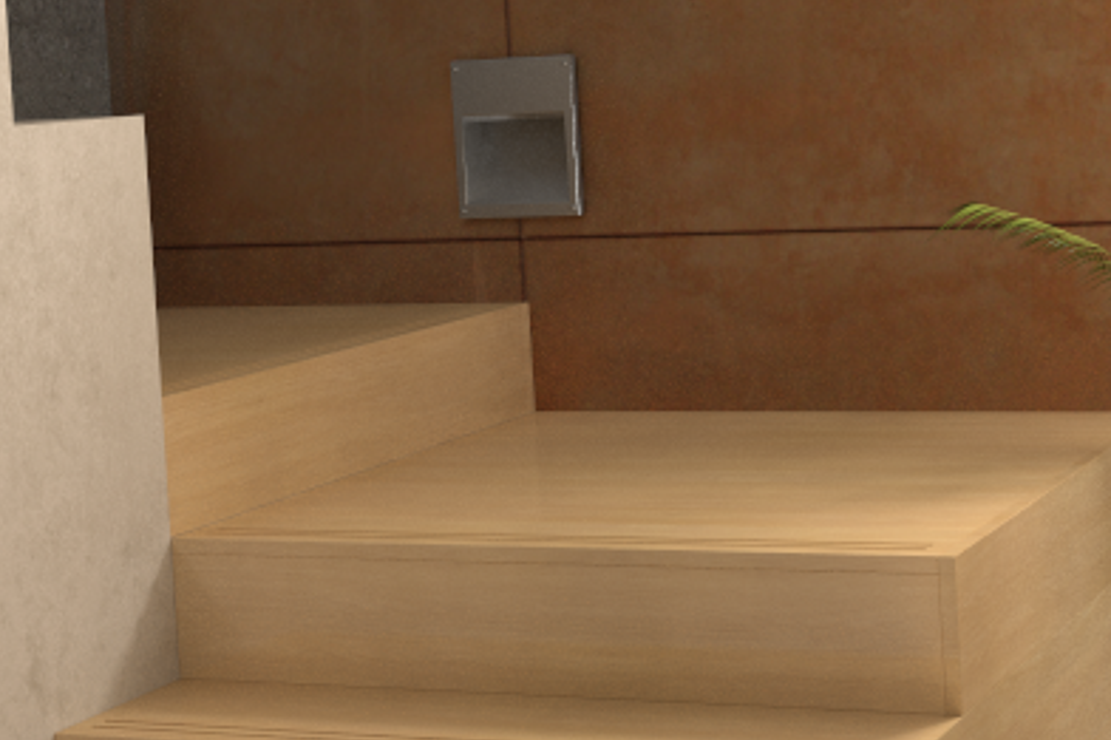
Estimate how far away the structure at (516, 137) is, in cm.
414.9
